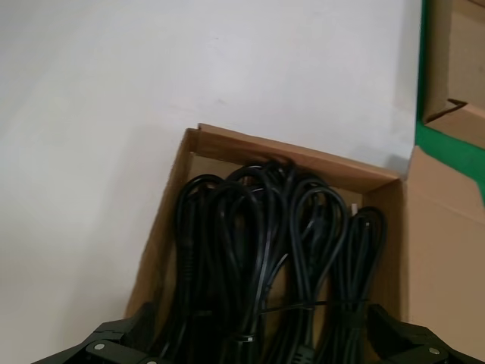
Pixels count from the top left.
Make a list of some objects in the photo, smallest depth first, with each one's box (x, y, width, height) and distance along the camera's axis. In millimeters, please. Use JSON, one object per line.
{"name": "black cable bundle", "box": [153, 174, 71, 188], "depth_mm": 212}
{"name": "black cable bundle", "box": [202, 164, 85, 200], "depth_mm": 221}
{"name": "black cable bundle", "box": [267, 175, 81, 189], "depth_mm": 245}
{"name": "black cable bundle", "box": [316, 207, 71, 157], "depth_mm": 248}
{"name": "brown cardboard box", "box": [127, 125, 281, 197], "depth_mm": 248}
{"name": "brown cardboard box", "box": [424, 0, 61, 149], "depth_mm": 389}

